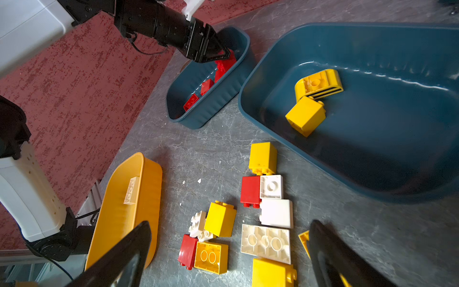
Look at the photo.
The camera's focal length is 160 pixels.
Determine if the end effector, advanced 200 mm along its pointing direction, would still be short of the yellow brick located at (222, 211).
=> no
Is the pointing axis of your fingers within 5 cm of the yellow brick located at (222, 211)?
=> no
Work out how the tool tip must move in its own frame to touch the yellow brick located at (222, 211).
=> 4 mm left, 113 mm down and 109 mm forward
